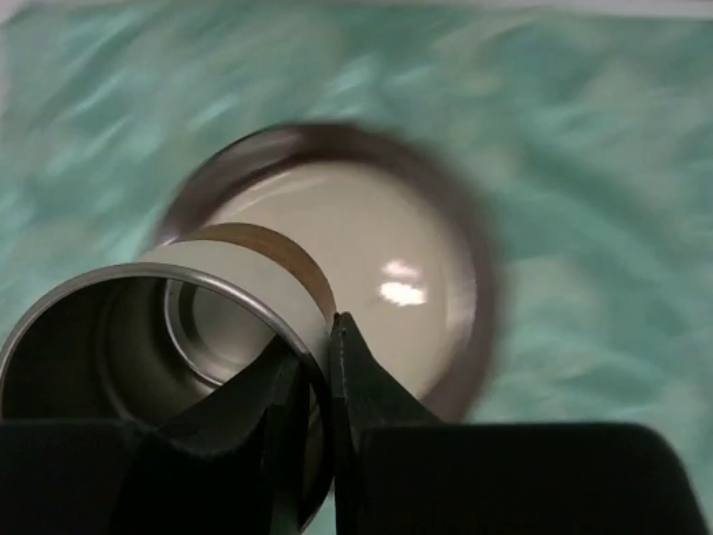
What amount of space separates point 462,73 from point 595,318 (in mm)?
173

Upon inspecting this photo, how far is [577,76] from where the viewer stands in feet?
1.163

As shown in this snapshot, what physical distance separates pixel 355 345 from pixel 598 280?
0.252 meters

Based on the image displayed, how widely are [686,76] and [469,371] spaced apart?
23.8 centimetres

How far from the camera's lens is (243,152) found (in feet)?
1.137

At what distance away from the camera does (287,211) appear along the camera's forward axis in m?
0.350

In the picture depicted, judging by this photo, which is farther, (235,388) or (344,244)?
(344,244)

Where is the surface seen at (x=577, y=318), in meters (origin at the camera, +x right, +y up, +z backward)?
(0.129, -0.030, -0.320)

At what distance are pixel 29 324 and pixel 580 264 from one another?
0.963 ft

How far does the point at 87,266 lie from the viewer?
0.359 meters

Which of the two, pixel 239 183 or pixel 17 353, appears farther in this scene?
pixel 239 183

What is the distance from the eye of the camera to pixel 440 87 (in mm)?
349

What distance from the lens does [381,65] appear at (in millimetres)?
358

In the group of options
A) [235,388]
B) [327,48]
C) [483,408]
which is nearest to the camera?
[235,388]

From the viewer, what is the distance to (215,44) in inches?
14.71

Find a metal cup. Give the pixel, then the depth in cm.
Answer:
(126, 340), 15.2 cm

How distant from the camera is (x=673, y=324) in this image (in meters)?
0.315

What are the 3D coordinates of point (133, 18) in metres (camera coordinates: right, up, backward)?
(-0.162, 0.181, -0.382)
